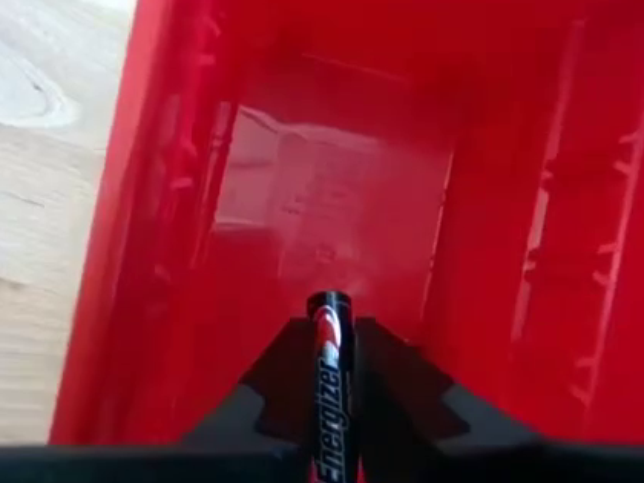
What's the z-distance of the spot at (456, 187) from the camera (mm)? 183 mm
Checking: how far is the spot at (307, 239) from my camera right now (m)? 0.174 m
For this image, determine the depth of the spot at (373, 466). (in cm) 8.7 cm
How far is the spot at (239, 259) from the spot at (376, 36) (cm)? 8.7 cm
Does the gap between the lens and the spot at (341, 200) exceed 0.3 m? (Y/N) N
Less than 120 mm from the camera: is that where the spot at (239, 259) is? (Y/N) N
